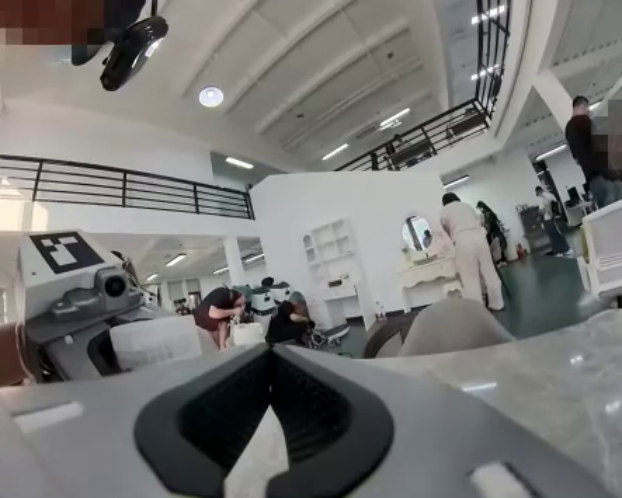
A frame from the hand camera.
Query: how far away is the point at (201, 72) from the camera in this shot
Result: 368 cm
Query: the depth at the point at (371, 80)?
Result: 538 cm
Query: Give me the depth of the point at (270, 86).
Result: 486 cm
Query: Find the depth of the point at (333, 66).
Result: 462 cm
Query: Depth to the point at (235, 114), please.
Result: 540 cm
